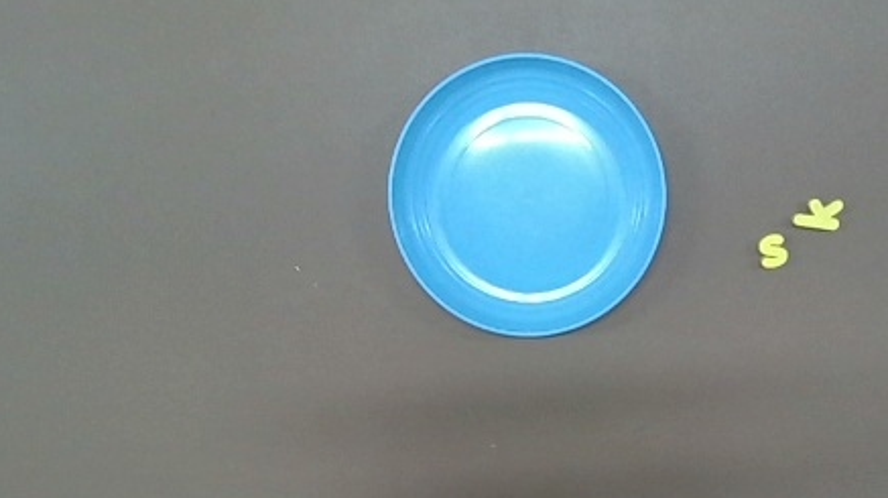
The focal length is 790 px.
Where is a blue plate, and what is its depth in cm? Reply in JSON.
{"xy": [527, 179], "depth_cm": 57.4}
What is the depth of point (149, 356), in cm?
61.5
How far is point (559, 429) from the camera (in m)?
0.621
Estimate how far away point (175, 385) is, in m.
0.620
